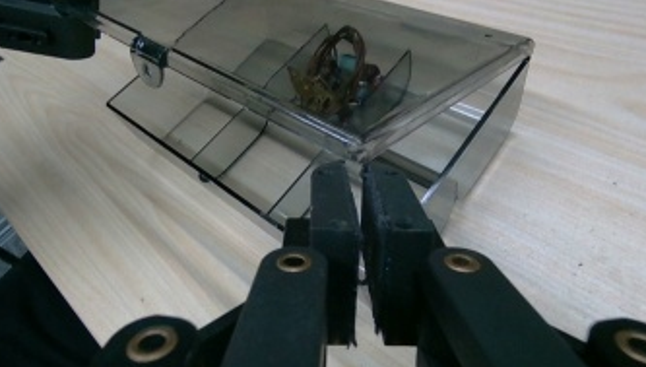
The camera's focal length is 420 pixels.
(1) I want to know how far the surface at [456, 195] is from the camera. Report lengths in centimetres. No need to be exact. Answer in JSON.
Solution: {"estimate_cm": 18}
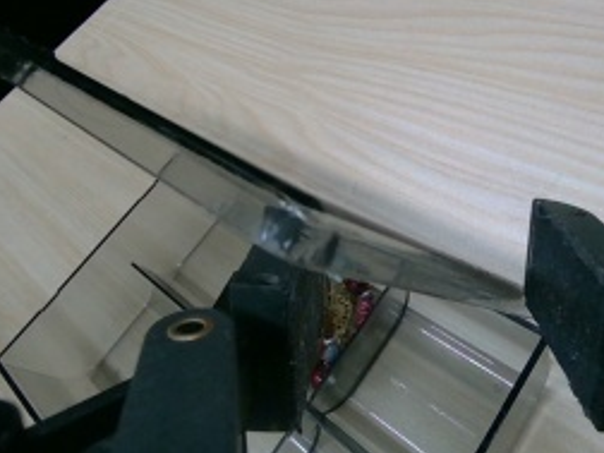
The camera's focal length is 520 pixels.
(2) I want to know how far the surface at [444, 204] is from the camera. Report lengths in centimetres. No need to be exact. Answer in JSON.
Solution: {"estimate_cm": 23}
